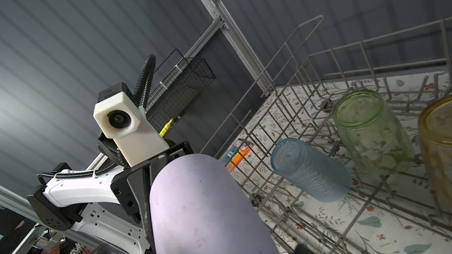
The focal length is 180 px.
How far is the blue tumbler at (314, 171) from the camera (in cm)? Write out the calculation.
Actual size ≈ 15.5 cm
Edges: (274, 147), (348, 192)
Apparent size = √((348 - 274)² + (192 - 147)²) = 87 px
Distance from the camera = focal length · actual size / apparent size = 180 · 15.5 / 87 = 32.1 cm
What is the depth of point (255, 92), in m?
0.92
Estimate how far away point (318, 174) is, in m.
0.31
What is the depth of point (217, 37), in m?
0.80
